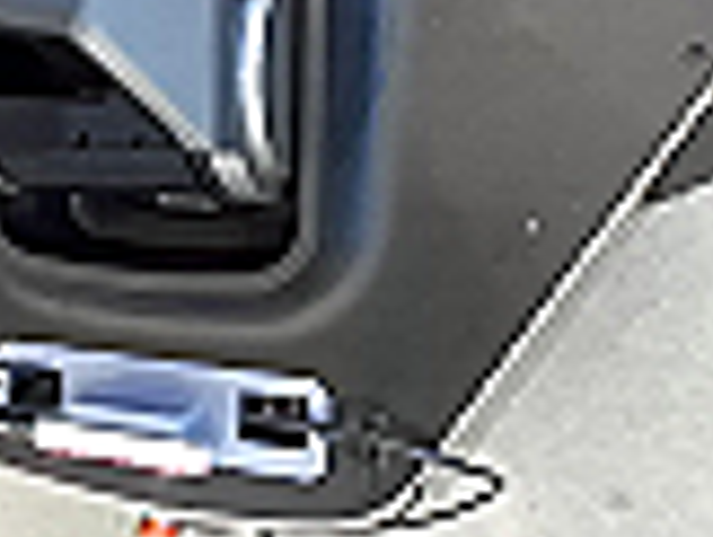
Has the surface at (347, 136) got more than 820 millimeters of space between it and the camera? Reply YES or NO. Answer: NO
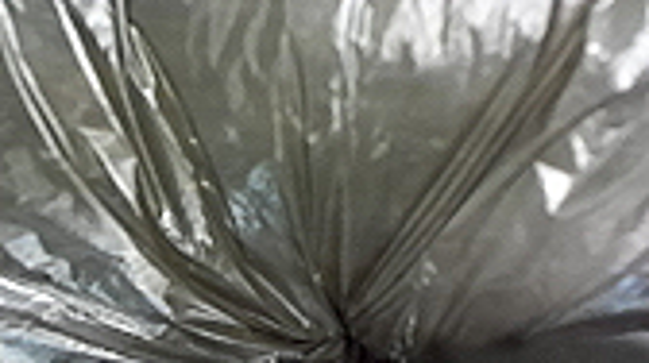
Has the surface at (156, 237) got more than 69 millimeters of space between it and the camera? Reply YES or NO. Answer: YES
